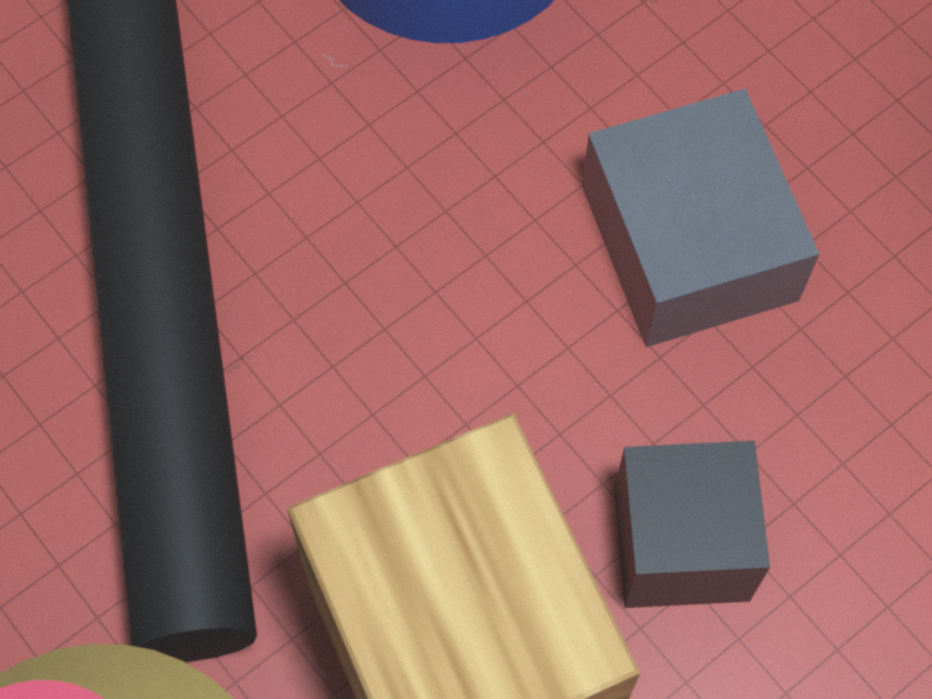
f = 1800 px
> What's the grasp width for the block at 697,217, in cm?
About 4.2 centimeters.
> Range to the block at 697,217, in cm?
About 38.4 centimeters.
